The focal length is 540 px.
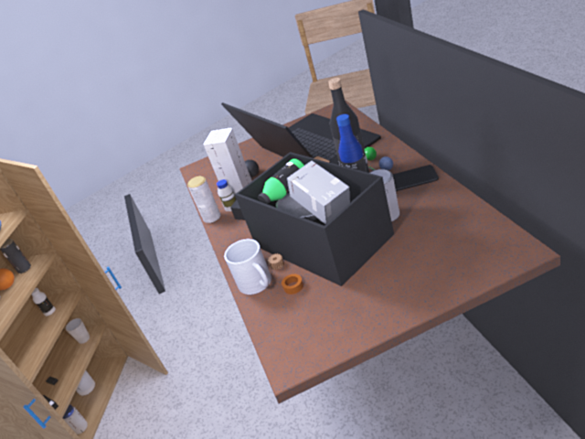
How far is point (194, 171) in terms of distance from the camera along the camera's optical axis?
184.2cm

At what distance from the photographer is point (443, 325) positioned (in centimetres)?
210.9

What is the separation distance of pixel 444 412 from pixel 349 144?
39.94 inches

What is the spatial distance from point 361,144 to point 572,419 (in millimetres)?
1049

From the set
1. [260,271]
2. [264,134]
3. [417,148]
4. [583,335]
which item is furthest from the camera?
[417,148]

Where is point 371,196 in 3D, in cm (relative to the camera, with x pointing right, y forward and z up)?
(17.5, 120.3, 5.2)

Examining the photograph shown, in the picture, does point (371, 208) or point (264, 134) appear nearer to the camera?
point (371, 208)

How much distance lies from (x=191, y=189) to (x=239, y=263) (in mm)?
365

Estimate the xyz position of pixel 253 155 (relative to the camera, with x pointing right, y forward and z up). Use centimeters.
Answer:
(-13.1, 182.1, 21.7)

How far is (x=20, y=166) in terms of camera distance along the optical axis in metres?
1.726

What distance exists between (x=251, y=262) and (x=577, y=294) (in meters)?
0.805

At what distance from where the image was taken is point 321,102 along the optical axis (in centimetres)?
289.7

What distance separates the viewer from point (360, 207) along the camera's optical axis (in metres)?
1.185

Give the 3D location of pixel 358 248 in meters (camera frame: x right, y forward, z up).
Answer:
(0.149, 1.222, -0.065)

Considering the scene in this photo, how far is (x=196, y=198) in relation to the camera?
1510mm

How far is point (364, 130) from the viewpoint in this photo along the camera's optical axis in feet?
5.671

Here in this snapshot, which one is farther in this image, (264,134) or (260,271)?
(264,134)

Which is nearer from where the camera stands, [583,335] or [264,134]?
[583,335]

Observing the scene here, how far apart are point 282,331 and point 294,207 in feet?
1.124

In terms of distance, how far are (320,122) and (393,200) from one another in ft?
2.061

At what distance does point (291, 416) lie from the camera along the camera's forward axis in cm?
196.5

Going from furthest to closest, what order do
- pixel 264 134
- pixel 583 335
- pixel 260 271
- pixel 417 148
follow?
pixel 417 148 → pixel 264 134 → pixel 583 335 → pixel 260 271

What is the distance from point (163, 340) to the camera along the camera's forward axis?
8.039 feet
